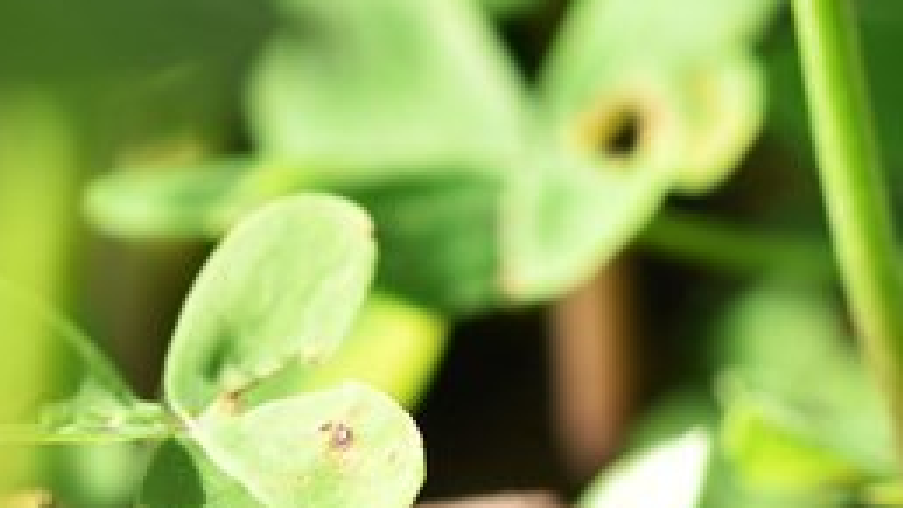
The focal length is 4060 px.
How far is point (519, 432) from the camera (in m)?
0.296
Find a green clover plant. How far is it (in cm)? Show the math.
Position in the image: (481, 120)
Edge pixels: (96, 218), (768, 15)
Size in pixels = sqrt((768 - 96)^2 + (218 - 15)^2) = 702 px
Physical size: about 4.5 cm
Distance = focal length * physical size / size in pixels = 4060 * 4.5 / 702 = 26.0 cm
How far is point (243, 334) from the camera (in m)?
0.193
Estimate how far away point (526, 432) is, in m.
0.296
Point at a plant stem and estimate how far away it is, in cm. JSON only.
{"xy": [873, 225], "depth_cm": 20.1}
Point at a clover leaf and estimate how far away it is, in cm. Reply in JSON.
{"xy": [211, 418], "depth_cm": 19.0}
